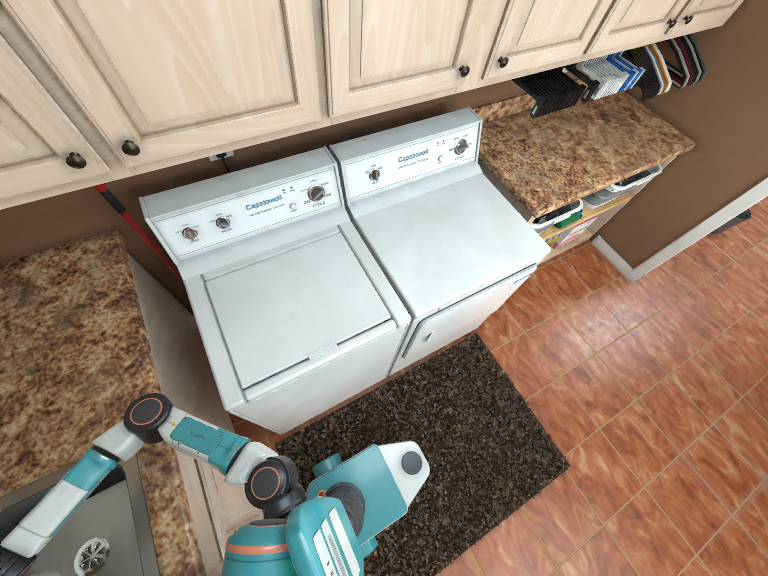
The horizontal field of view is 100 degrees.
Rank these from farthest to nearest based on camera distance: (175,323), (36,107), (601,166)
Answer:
1. (601,166)
2. (175,323)
3. (36,107)

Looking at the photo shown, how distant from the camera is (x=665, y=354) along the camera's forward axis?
2.195 metres

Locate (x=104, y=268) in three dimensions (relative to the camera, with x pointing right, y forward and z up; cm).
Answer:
(-97.1, 112.2, 6.8)

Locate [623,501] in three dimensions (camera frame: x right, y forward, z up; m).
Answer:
(1.294, 1.746, -1.154)

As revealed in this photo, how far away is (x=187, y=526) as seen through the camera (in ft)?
2.666

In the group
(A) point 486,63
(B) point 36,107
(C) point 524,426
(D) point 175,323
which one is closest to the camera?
(B) point 36,107

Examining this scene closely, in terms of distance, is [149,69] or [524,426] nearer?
[149,69]

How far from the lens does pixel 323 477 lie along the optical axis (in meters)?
1.475

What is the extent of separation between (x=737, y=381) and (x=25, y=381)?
3615mm

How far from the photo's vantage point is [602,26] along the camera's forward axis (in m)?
1.146

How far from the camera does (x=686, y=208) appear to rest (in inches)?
78.12

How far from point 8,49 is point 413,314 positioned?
3.503ft

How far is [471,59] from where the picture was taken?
100.0 cm

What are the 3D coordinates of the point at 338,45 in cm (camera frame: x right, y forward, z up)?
(-10.6, 75.5, 56.7)

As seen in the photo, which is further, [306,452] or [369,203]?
[306,452]

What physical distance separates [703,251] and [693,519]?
6.790 feet

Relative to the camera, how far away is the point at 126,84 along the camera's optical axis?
62.3 centimetres

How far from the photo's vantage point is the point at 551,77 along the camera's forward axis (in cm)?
133.4

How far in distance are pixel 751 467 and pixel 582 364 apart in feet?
3.432

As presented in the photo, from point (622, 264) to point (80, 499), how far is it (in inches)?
121.83

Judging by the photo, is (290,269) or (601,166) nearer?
(290,269)

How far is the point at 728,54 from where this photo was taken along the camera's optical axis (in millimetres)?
1593

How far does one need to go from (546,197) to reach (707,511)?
1.942 metres
